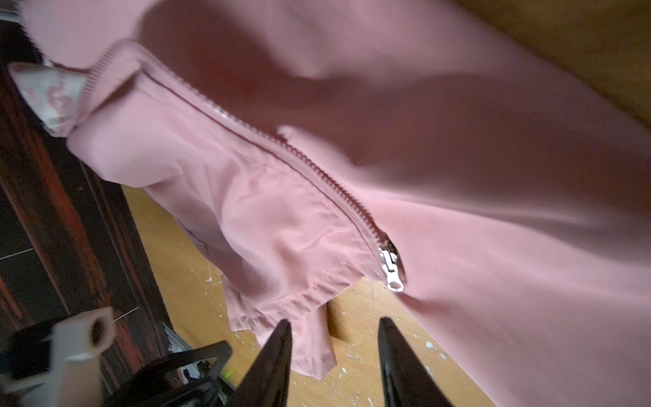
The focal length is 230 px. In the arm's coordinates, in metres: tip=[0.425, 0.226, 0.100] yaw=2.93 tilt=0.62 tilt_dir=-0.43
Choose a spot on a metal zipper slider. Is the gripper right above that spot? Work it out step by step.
Metal zipper slider: at (390, 267)
Where the gripper would land: (389, 252)
Offset right in the picture ≈ 0.001 m
Offset up in the picture ≈ -0.010 m
Picture right, in the arm's axes = (cos(yaw), sin(yaw)) = (cos(2.93), sin(2.93)) = (-0.978, 0.210)
Picture up, in the arm's axes = (-sin(yaw), cos(yaw)) = (-0.210, -0.978)
Move = offset right * picture right + offset up * picture up = 0.001 * (-0.978, 0.210) + (-0.010) * (-0.210, -0.978) = (0.001, 0.010) m
New position = tip + move = (0.425, 0.226) + (0.001, 0.010) = (0.426, 0.236) m
Length of the move = sqrt(0.001^2 + 0.010^2) = 0.010 m
Lined up (within 0.02 m)? 0.010 < 0.02, so yes
